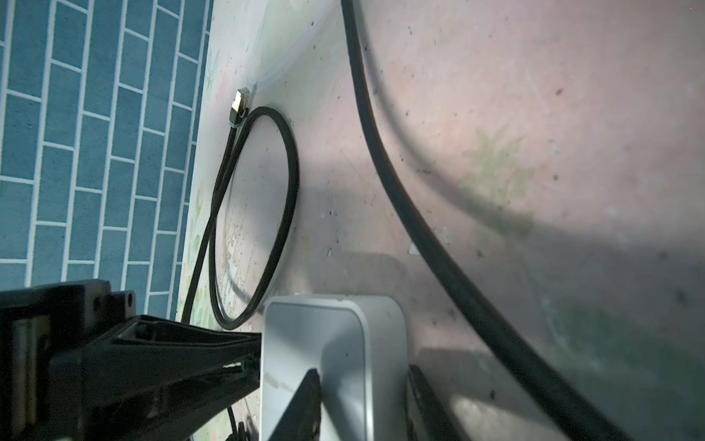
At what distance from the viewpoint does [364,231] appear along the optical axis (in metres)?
0.125

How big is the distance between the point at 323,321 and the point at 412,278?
37mm

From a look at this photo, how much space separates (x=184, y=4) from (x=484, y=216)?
72.1 cm

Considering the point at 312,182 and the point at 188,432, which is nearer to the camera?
the point at 188,432

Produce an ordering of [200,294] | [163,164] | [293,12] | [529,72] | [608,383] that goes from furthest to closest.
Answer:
1. [163,164]
2. [200,294]
3. [293,12]
4. [529,72]
5. [608,383]

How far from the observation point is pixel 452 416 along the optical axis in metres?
0.083

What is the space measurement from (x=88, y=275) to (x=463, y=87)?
0.689 m

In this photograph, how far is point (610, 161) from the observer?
0.061 m

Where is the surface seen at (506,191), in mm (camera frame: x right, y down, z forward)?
(46, -8, 78)

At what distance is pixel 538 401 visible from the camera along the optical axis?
0.066 meters

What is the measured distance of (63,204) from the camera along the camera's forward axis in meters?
0.473

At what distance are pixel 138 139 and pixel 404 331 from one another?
638 mm

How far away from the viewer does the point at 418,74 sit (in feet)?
0.358

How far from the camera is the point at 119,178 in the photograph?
1.688 feet

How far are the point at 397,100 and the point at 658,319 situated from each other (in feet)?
0.340

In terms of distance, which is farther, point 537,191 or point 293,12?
point 293,12

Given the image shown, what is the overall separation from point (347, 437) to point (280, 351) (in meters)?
0.043

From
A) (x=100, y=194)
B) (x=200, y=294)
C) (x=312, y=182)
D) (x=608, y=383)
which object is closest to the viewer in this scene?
(x=608, y=383)

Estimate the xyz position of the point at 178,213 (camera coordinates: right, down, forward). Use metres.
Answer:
(-0.379, -0.012, 0.584)

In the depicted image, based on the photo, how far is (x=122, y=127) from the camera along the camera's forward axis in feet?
1.672

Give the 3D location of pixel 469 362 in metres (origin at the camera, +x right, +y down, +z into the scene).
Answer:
(0.037, 0.042, 0.081)

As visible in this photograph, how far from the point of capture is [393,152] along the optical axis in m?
0.116

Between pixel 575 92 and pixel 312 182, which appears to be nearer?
pixel 575 92
